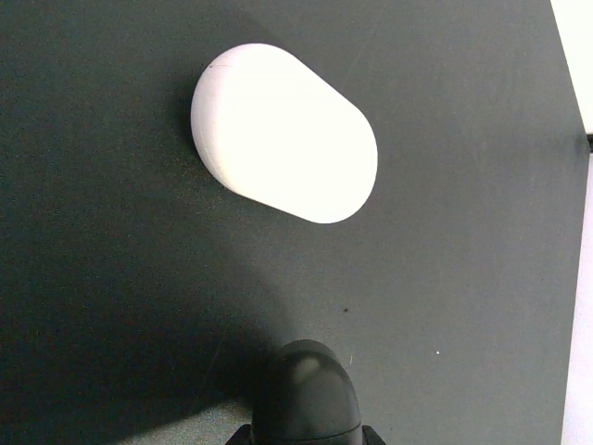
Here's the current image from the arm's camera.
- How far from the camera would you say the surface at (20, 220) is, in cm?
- about 7.9 cm
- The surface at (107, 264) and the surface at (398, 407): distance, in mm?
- about 168 mm
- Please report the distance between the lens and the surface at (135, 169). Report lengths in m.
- about 0.096 m
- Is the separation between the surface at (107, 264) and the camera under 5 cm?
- no
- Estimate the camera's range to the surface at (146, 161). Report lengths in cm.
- about 9.7 cm
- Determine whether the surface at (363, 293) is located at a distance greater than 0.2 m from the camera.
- no
